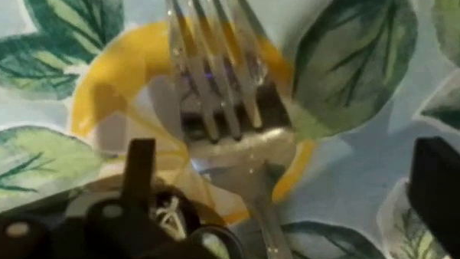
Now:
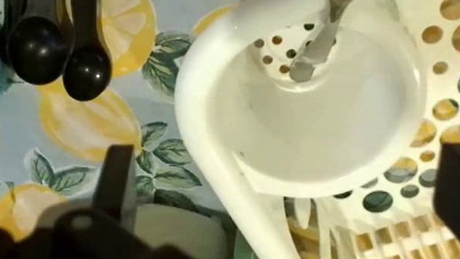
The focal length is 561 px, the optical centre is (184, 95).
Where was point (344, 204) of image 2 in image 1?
out of view
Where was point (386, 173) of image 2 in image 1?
out of view
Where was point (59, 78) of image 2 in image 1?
out of view
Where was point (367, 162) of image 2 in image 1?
out of view
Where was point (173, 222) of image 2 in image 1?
out of view
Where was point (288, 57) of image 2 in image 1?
out of view
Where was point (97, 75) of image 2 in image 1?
out of view
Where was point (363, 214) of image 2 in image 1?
out of view
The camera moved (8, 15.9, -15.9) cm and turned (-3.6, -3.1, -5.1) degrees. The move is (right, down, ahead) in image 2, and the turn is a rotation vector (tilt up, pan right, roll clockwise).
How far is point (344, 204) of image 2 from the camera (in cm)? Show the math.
In image 1: out of view, so can't triangulate
Estimated depth: about 43.5 cm
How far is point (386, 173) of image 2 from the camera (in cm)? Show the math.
In image 1: out of view, so can't triangulate
Estimated depth: about 41.9 cm
